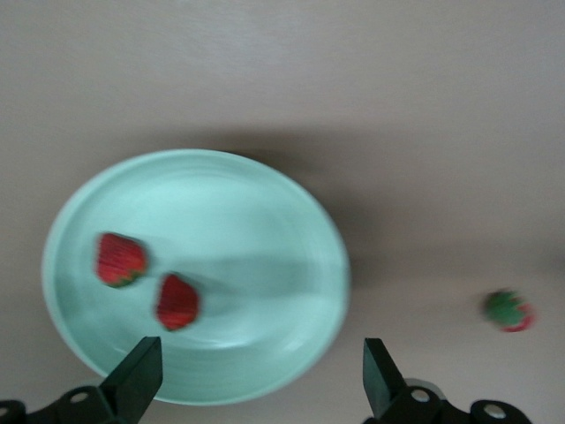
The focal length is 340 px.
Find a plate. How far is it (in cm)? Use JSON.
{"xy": [238, 230], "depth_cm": 24.3}
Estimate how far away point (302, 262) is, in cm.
25.3
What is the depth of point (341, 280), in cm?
24.1
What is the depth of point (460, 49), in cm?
22.1
